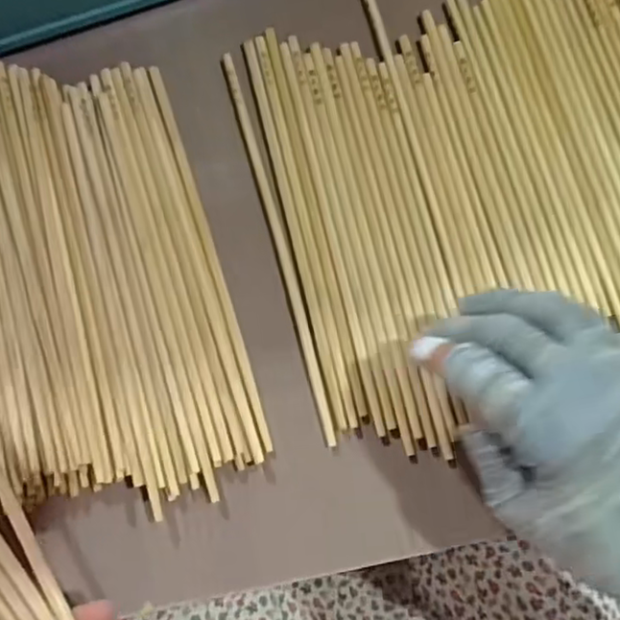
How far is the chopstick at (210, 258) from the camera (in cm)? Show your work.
Edge pixels: (154, 65), (271, 451)
Actual span ≈ 22.4 cm
Span in the image = sqrt((271 - 154)^2 + (451 - 65)^2) = 403 px
Focal length ≈ 650 px
Depth = focal length * actual span / span in the image = 650 * 22.4 / 403 = 36.1 cm
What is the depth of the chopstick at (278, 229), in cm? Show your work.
Edge pixels: (226, 53), (335, 446)
Actual span ≈ 22.7 cm
Span in the image = sqrt((335 - 226)^2 + (446 - 53)^2) = 408 px
Depth = focal length * actual span / span in the image = 650 * 22.7 / 408 = 36.2 cm
